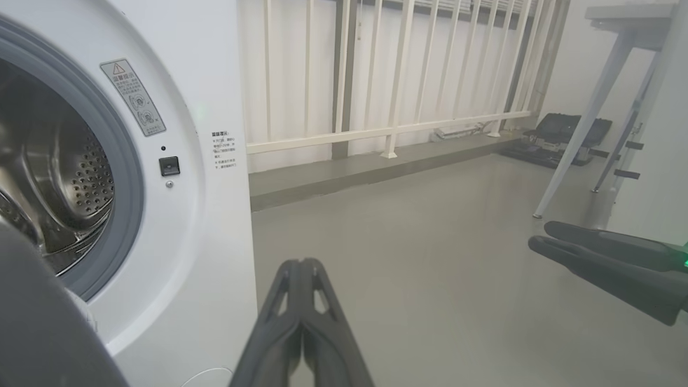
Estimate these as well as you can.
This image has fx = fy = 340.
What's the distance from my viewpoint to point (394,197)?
151.7 cm.
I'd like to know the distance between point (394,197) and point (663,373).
96.7 cm.
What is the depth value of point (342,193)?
152.2 cm.
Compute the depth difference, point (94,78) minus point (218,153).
-9.2 cm.
